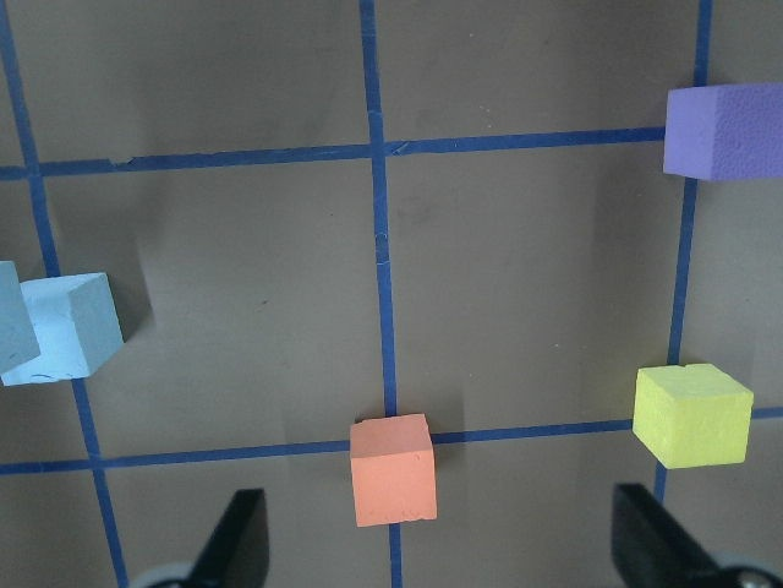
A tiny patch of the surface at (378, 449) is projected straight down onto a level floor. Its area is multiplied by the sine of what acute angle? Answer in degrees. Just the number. 3
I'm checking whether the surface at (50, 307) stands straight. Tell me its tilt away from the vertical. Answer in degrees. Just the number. 87
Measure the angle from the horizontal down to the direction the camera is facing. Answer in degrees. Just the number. 73
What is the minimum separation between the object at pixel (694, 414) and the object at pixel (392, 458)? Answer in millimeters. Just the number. 173
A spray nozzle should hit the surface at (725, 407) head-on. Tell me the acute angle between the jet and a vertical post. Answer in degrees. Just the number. 5
